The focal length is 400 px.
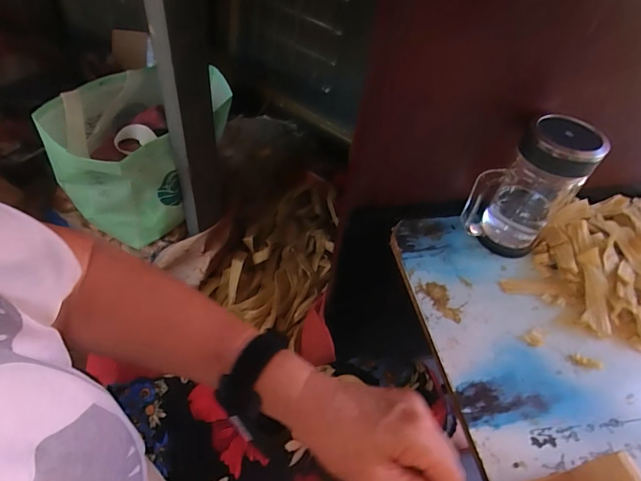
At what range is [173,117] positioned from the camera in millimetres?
543

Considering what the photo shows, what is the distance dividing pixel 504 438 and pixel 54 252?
0.398 m

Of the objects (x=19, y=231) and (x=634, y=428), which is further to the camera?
(x=634, y=428)

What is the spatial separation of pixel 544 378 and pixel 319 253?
20.37 inches

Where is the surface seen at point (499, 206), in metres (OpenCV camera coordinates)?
(0.228, -0.044, 0.515)

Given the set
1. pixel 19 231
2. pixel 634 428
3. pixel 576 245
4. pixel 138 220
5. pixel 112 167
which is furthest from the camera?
pixel 138 220

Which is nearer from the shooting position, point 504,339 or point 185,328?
point 185,328

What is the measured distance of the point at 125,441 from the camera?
10.44 inches

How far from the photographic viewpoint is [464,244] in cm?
51.4

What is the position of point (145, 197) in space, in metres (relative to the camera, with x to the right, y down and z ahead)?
(-0.286, -0.070, 0.640)

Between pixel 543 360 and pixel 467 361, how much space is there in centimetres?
8.4

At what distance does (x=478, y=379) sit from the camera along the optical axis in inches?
15.70

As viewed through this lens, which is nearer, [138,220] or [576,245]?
[576,245]

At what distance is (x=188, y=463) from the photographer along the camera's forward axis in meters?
0.394

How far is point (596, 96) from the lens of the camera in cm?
50.8

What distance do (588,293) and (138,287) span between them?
0.475 metres

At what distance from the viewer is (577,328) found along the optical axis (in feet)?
1.454

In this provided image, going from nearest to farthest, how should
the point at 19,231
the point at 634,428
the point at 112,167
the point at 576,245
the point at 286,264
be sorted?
the point at 19,231 → the point at 634,428 → the point at 576,245 → the point at 112,167 → the point at 286,264

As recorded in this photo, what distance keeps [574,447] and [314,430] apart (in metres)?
0.257

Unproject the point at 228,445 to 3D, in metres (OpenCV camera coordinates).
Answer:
(-0.093, 0.205, 0.400)

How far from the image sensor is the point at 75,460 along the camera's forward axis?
8.25 inches

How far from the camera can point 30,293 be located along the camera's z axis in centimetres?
23.9

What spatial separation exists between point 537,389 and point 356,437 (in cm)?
23.0
